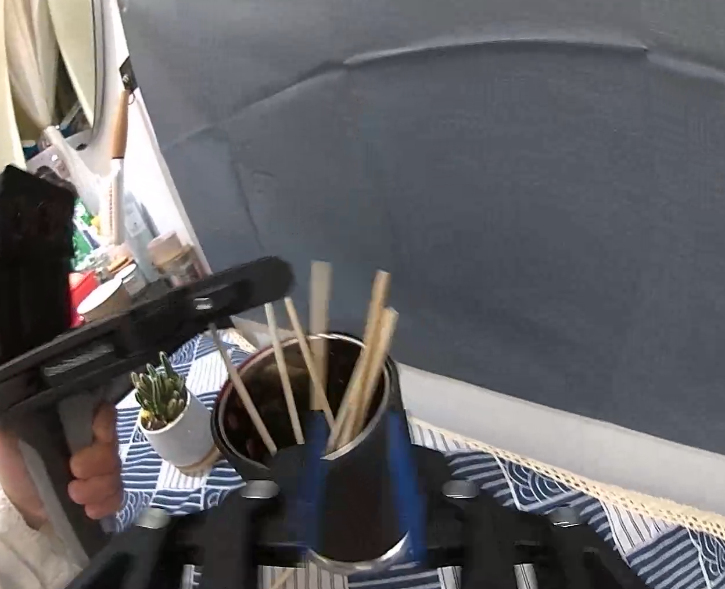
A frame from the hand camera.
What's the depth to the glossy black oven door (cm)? This photo doesn't show any glossy black oven door.
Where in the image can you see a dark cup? <353, 470>
